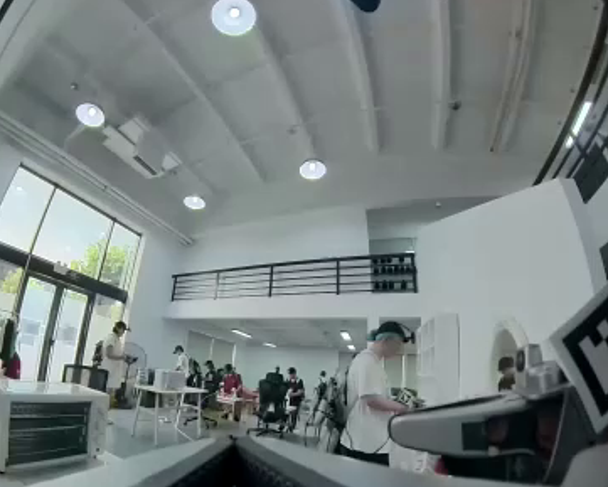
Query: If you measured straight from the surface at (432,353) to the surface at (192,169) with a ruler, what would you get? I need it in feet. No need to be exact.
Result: 21 feet
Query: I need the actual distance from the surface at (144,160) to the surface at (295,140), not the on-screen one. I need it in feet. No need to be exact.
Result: 11 feet
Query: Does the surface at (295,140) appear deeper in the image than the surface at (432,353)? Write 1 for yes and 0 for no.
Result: 1
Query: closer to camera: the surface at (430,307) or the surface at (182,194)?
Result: The surface at (430,307)
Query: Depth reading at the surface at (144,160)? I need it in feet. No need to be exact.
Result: 15 feet
